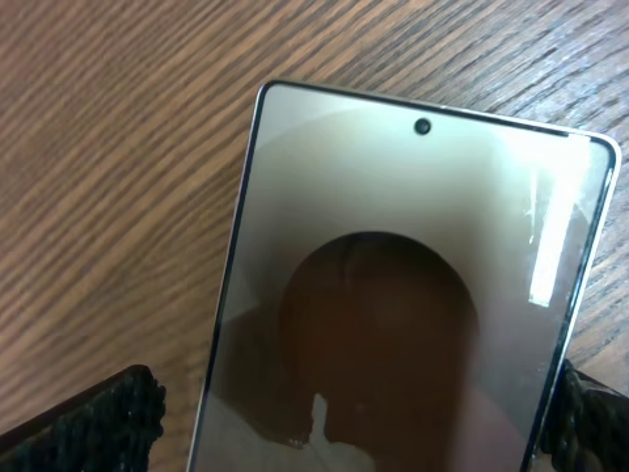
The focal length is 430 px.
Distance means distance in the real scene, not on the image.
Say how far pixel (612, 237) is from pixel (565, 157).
0.024 m or so.
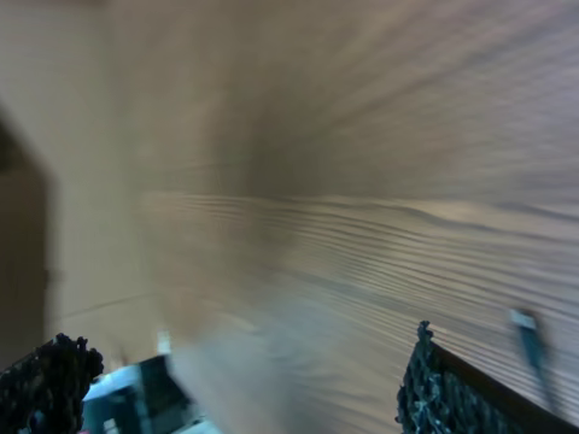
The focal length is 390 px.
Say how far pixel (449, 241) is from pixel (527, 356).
0.071 m or so.
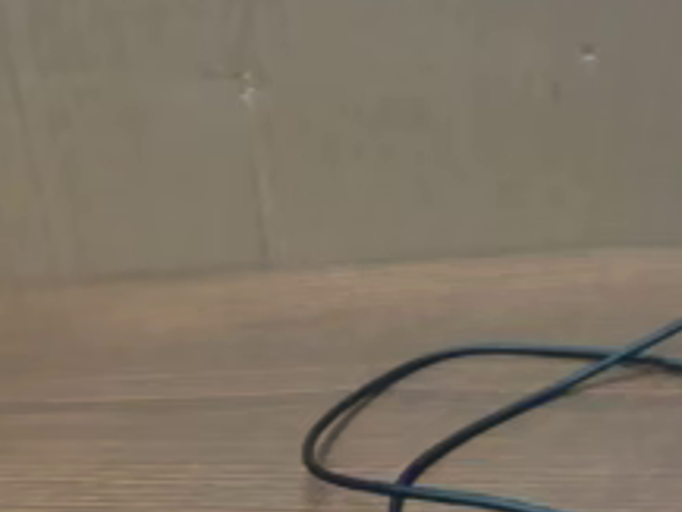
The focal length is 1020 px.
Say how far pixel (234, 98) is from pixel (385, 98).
0.090 m or so.
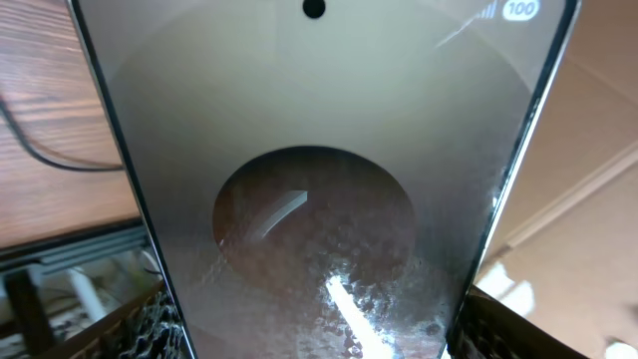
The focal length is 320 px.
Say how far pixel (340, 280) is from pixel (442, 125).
0.045 m or so.
